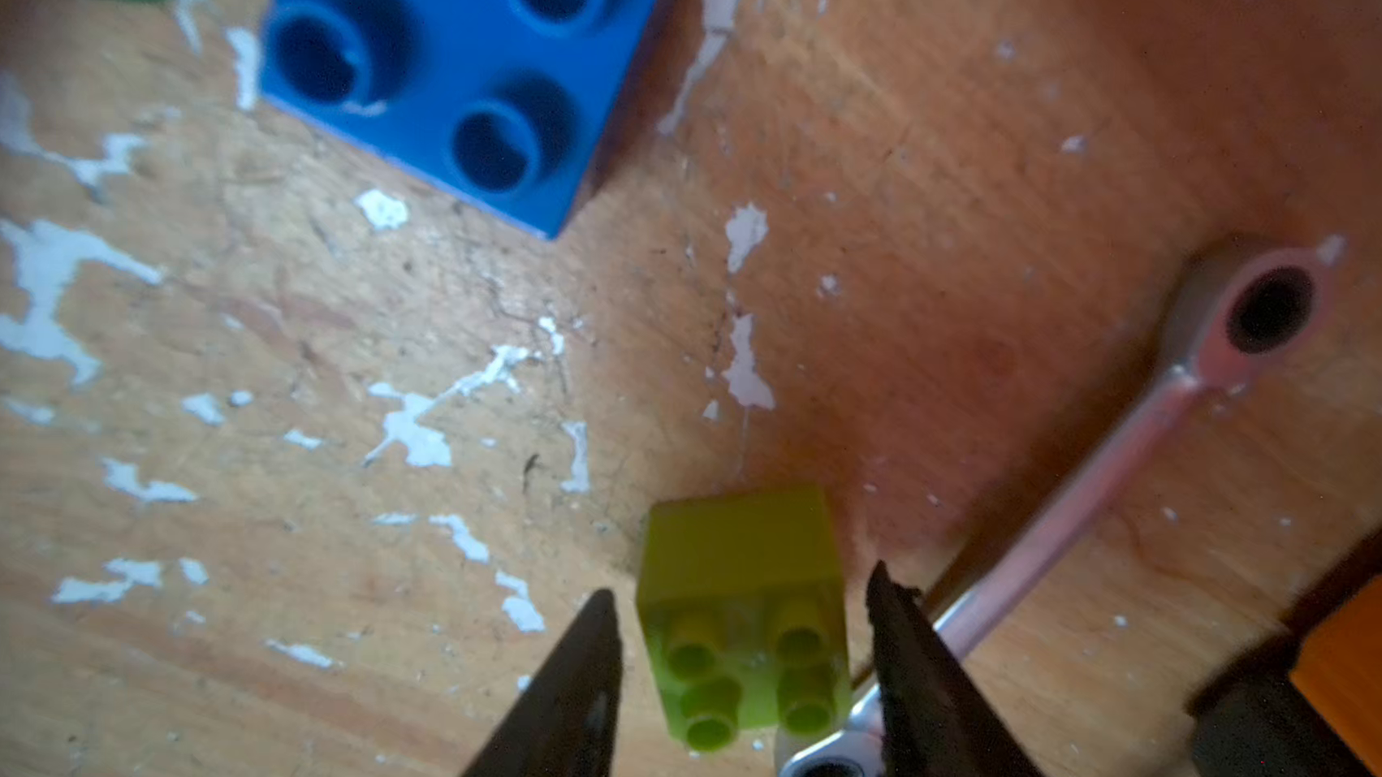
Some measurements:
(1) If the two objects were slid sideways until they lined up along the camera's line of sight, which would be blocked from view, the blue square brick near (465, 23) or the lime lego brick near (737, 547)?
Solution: the lime lego brick
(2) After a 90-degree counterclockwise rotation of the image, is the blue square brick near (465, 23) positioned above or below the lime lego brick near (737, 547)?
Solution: below
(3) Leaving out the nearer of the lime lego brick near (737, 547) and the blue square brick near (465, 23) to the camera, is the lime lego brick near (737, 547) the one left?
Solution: yes
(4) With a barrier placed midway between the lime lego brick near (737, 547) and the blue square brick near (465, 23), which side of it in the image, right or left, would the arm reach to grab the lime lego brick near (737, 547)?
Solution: right
